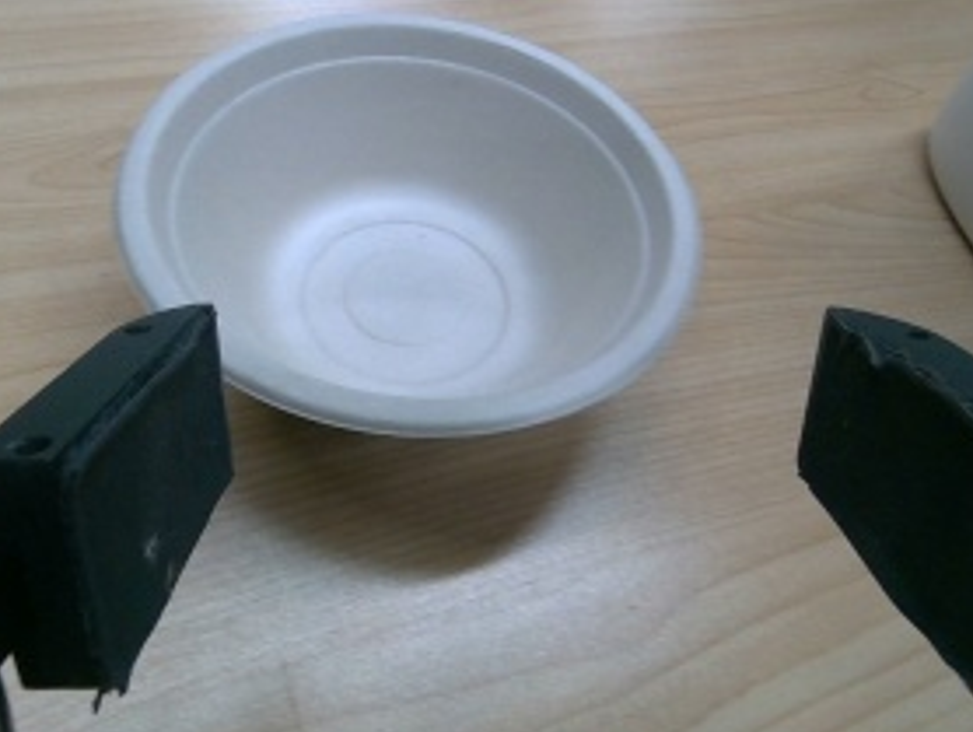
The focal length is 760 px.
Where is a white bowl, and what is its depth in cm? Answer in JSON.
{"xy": [400, 190], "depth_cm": 22.9}
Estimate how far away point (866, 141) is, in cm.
28.8
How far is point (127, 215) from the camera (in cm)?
16.2
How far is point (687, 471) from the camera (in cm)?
19.5
